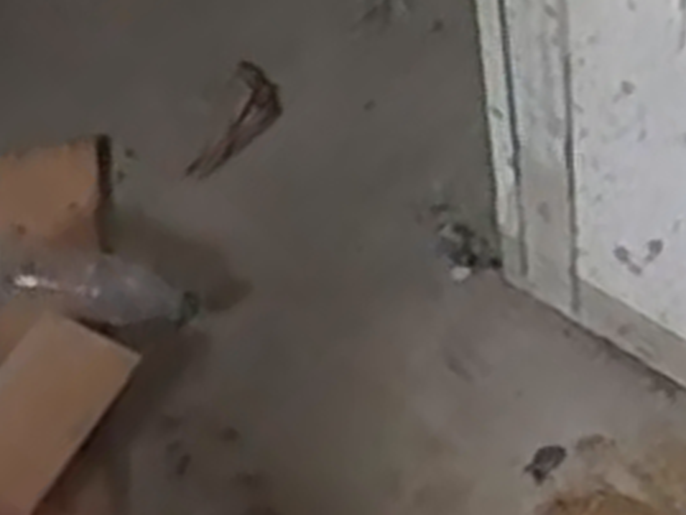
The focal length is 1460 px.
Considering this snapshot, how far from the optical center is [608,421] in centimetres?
163.9

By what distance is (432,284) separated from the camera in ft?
5.679

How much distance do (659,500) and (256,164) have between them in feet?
2.075

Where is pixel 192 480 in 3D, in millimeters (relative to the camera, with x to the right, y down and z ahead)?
(-161, 240, 1597)

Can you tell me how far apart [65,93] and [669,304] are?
79.1 cm

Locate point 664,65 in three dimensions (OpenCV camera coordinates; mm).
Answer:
(275, -165, 1225)

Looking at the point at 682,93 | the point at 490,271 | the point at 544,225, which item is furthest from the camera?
the point at 490,271

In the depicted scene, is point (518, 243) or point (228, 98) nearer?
point (518, 243)

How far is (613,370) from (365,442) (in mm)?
301

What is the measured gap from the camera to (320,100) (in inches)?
69.23

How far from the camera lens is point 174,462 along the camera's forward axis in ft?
5.264

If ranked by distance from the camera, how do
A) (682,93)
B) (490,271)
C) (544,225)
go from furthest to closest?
1. (490,271)
2. (544,225)
3. (682,93)

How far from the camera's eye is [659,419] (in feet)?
5.332

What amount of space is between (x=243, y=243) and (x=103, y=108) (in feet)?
0.793

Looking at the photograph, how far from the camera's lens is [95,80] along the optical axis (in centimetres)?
183.9

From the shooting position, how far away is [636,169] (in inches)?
53.95

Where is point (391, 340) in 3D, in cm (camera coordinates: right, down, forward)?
(5.6, 9.5, 167.9)

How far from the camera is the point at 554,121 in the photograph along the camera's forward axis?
1405mm

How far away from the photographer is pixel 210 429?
63.60 inches

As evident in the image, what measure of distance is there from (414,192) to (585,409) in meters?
0.340

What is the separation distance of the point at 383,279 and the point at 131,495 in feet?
1.245

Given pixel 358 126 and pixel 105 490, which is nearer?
pixel 105 490
